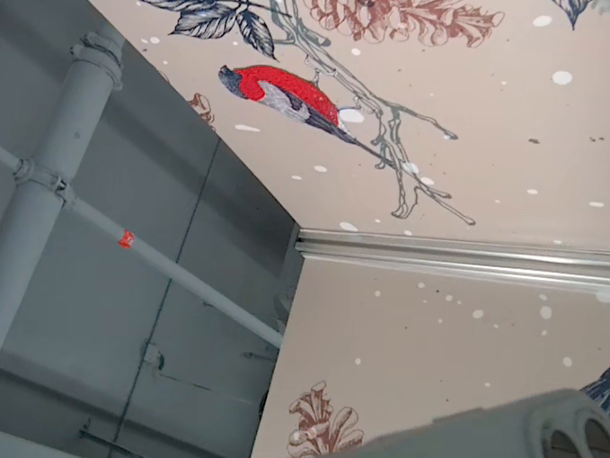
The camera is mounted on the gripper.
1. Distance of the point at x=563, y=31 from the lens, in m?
0.538 m
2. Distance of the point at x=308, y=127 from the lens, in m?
0.779 m
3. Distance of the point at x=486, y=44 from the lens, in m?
0.571 m
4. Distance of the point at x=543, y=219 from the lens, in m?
0.801 m
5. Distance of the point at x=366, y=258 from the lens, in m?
1.000 m
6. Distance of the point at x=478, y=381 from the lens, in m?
0.863 m
